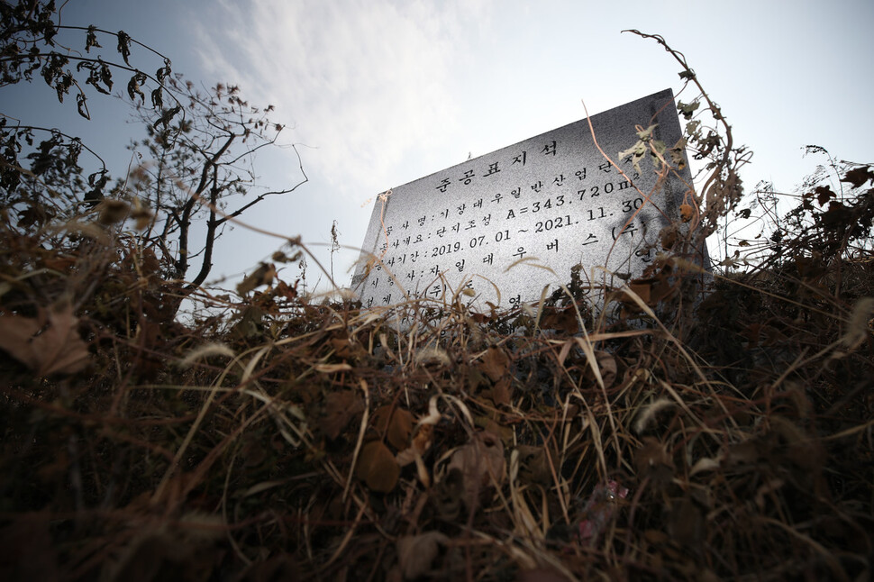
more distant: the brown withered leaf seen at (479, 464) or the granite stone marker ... the granite stone marker
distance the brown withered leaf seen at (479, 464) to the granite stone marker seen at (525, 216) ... 83.6 cm
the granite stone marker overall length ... 97.1 cm
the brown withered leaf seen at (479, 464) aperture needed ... 5.6 cm
